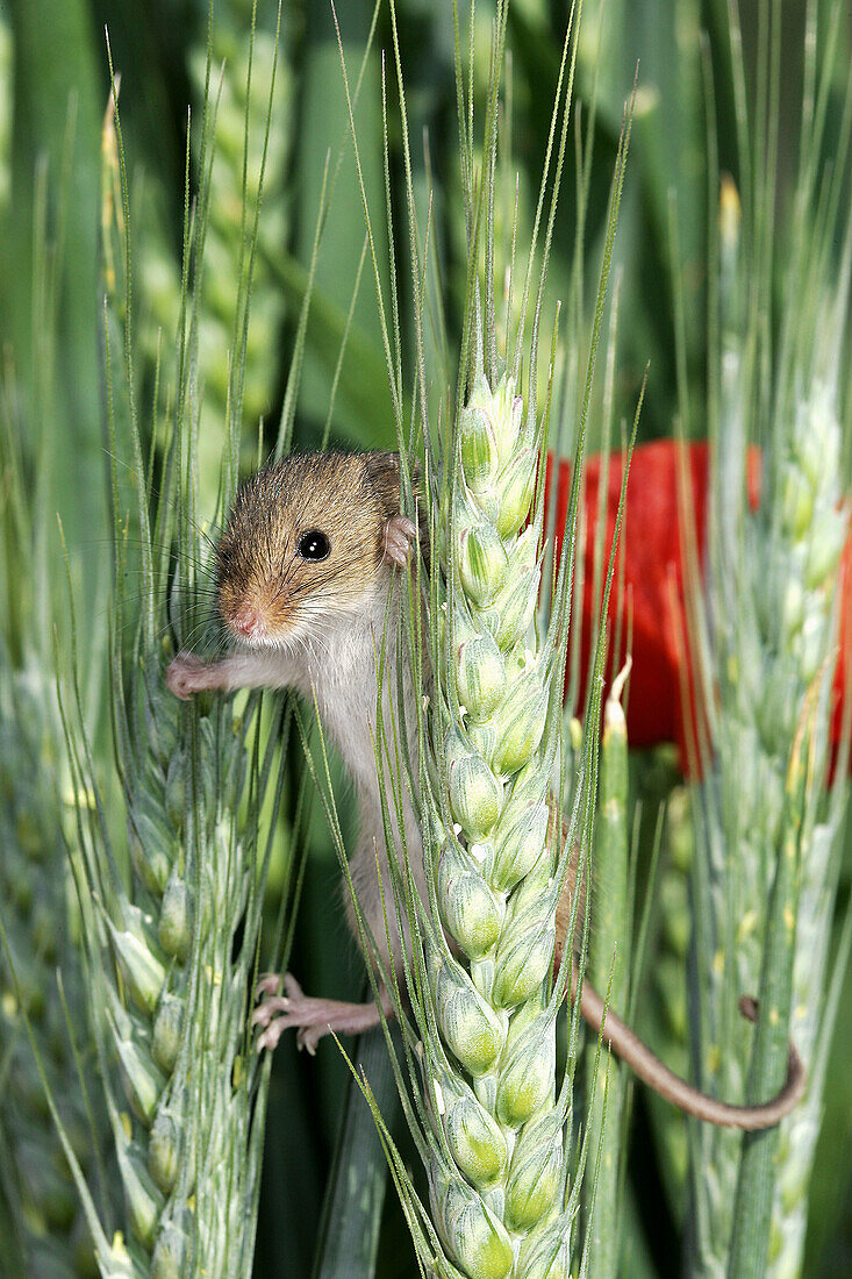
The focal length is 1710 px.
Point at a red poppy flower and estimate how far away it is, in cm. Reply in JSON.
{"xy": [658, 580], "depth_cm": 19.0}
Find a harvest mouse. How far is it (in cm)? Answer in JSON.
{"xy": [330, 652], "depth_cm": 16.6}
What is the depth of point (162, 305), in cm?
19.7
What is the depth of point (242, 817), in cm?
14.8
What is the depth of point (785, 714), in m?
0.173
